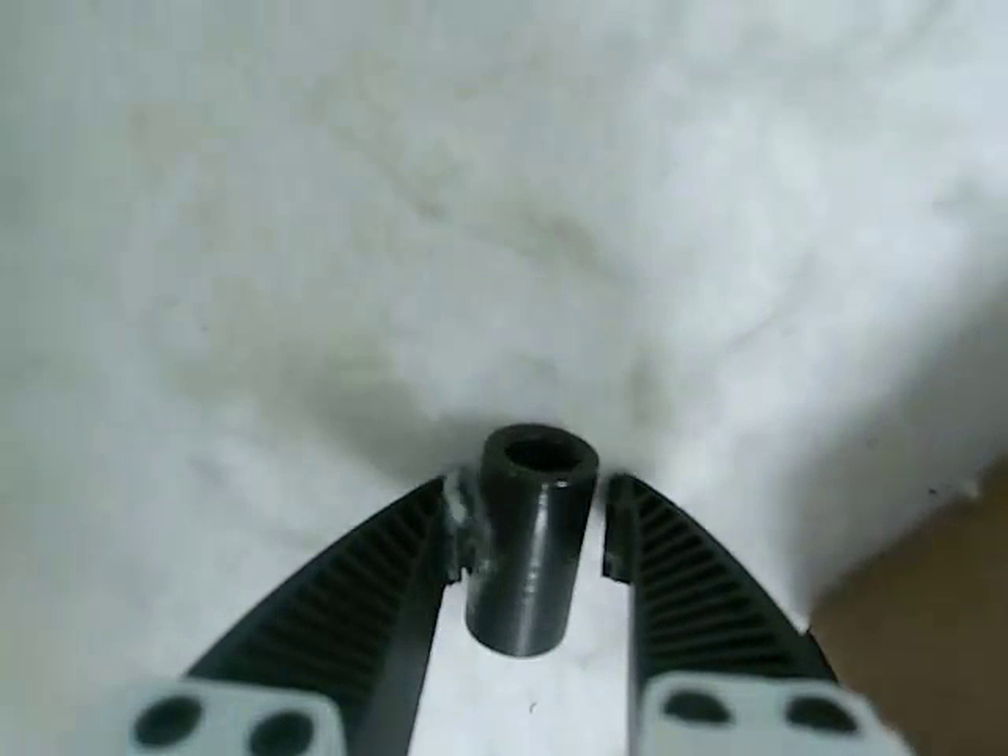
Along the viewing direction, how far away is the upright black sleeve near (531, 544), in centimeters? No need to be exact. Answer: 12
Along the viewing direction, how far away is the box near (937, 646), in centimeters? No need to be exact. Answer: 11
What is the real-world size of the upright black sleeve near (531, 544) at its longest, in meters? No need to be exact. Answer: 0.04
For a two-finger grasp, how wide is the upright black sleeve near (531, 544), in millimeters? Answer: 19
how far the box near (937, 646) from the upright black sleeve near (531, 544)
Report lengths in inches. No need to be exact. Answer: 3
